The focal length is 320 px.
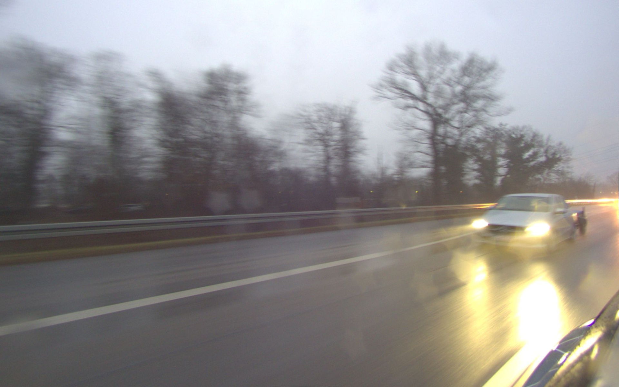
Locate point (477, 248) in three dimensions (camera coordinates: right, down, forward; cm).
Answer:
(466, 152, 866)

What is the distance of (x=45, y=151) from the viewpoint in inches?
1945

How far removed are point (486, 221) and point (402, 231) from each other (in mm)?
3685

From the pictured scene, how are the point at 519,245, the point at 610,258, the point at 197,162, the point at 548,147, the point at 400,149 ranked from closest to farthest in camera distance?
the point at 610,258
the point at 519,245
the point at 197,162
the point at 400,149
the point at 548,147

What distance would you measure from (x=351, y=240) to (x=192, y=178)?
52.5 feet

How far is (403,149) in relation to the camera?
44625 millimetres

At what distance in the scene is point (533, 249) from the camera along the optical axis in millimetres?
8149

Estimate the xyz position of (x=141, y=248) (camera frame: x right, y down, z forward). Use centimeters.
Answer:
(-421, 145, 819)

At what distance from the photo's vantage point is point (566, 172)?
6463 cm

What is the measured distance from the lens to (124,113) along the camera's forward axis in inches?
1598

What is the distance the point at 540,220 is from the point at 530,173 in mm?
72172

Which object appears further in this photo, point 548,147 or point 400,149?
point 548,147

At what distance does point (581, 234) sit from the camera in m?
10.2

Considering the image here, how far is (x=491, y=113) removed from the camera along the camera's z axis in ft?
129

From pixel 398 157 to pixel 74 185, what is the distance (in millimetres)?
41907

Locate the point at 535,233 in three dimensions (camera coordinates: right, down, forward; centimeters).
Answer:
(582, 105, 809)

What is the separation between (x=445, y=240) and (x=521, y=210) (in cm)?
221

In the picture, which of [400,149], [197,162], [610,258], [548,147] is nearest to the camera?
[610,258]

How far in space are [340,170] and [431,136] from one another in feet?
47.1

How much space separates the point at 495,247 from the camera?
864cm

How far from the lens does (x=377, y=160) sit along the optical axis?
53.2 metres

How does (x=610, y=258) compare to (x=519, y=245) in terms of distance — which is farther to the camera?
(x=519, y=245)
